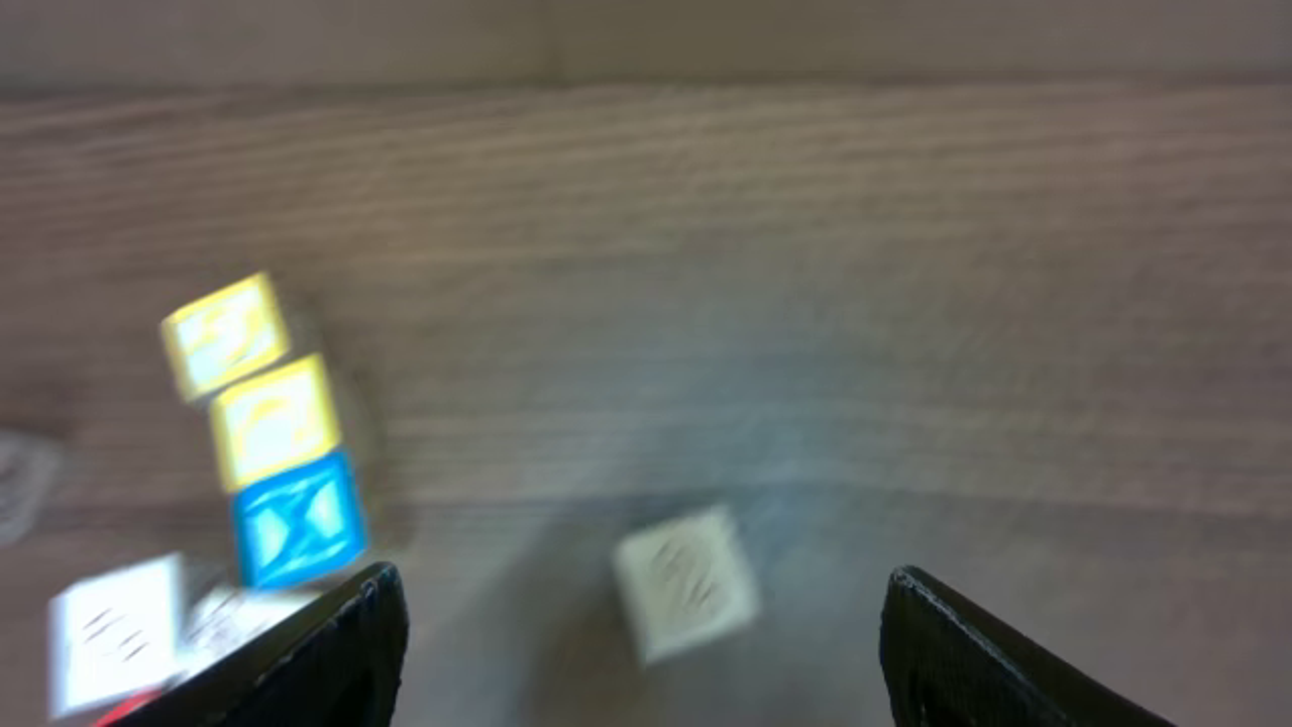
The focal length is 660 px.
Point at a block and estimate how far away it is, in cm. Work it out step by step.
Pixel: (683, 574)
Endpoints: (662, 523), (705, 643)
Size in the image = √((705 − 662)² + (643 − 523)²) = 127 px
Actual size ≈ 3.1 cm
Distance from the camera = focal length × actual size / size in the image = 660 × 3.1 / 127 = 16.1 cm
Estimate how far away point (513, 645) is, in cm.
19.2
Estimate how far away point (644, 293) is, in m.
0.225
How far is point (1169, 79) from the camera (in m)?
0.244
